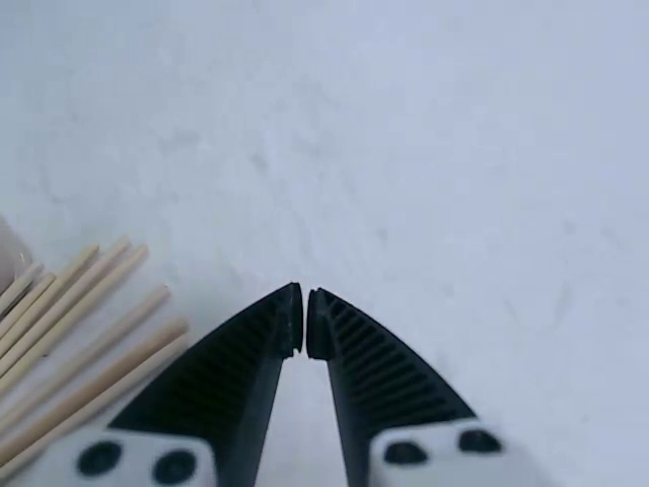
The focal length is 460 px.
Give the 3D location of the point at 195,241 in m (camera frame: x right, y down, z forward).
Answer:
(-0.066, -0.001, 0.219)

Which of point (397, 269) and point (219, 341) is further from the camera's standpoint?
point (397, 269)

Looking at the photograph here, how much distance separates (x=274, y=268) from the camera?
0.213m

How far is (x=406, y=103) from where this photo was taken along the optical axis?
0.222 meters

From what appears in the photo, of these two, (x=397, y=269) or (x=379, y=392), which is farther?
(x=397, y=269)

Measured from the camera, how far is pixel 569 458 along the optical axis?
18.5 cm

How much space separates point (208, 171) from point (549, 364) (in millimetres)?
178

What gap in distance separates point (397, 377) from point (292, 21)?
0.203m

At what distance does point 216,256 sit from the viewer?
0.217 metres

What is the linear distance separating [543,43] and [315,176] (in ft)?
0.415

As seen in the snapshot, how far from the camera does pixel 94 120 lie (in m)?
0.238

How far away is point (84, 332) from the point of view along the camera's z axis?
0.216m

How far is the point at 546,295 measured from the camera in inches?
7.81

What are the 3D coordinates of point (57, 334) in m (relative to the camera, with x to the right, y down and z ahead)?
(-0.129, 0.042, 0.214)

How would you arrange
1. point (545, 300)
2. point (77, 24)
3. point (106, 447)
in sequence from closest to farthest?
point (106, 447), point (545, 300), point (77, 24)

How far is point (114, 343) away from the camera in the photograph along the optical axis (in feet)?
0.697

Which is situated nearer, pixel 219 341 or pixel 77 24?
pixel 219 341

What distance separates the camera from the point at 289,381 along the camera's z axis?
0.202 m

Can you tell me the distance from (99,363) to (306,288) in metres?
0.101

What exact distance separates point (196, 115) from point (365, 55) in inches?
3.56

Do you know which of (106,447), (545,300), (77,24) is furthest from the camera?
(77,24)

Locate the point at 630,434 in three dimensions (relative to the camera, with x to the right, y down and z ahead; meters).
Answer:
(0.120, 0.077, 0.184)

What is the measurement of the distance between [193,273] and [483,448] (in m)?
0.168
